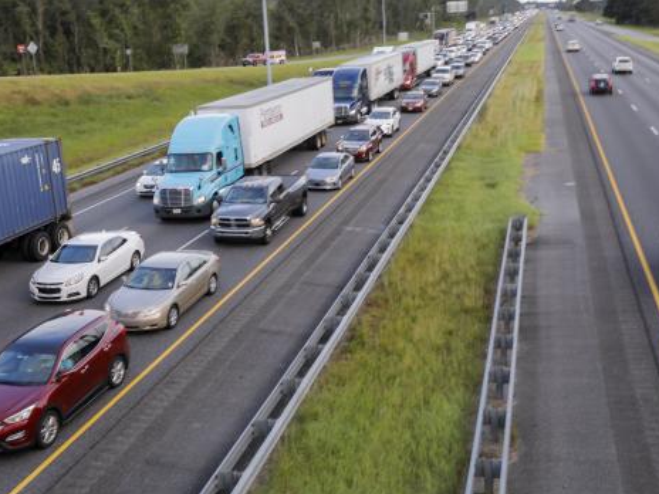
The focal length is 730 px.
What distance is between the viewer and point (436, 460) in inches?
455

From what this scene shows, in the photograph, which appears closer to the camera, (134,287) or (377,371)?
(377,371)

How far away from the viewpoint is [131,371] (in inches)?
621

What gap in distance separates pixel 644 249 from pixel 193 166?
1613cm

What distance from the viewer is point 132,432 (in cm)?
1336

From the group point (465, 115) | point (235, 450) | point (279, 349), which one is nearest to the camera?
point (235, 450)

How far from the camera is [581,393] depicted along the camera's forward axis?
1330 cm

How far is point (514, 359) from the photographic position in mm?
13813

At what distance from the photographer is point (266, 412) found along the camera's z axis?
12.6 meters

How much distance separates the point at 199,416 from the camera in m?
13.7

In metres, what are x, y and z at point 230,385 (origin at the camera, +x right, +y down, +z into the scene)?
(-1.97, 2.77, 14.86)

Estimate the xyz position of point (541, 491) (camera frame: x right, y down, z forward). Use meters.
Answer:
(3.08, 3.55, 10.60)

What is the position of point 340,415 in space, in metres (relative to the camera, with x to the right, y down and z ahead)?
(0.19, 2.98, 13.09)

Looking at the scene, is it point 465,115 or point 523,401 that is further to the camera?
point 465,115

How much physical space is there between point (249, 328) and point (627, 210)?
1462 centimetres

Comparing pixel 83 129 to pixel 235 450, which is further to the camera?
pixel 83 129

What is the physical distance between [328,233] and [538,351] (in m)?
11.2

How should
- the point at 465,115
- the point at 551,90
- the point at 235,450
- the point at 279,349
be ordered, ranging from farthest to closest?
1. the point at 551,90
2. the point at 465,115
3. the point at 279,349
4. the point at 235,450

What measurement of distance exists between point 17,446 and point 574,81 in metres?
60.5

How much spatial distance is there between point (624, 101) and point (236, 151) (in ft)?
109

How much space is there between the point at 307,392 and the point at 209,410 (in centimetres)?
186

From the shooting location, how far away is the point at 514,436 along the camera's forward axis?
12.1 meters

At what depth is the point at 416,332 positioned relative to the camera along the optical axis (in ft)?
53.8
